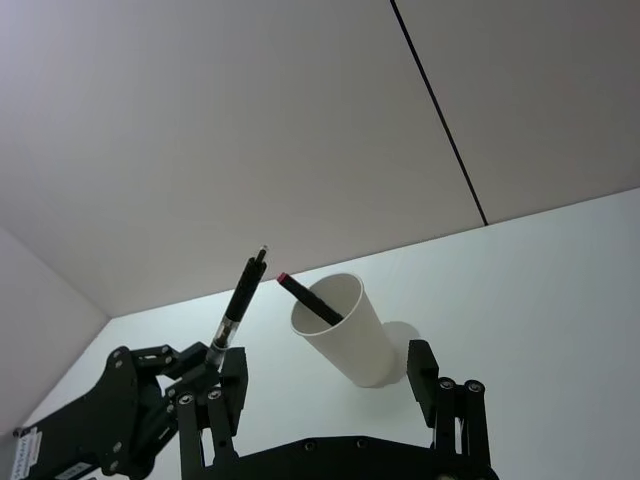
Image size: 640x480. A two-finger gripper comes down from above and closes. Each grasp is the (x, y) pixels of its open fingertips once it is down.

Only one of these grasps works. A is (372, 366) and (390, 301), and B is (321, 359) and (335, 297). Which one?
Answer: B

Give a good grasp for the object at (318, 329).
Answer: [[307, 350], [316, 287]]

